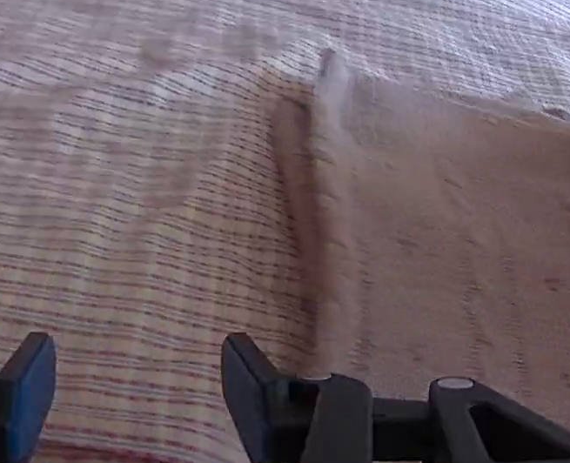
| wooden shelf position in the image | Wooden shelf not found |
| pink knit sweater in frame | Yes |
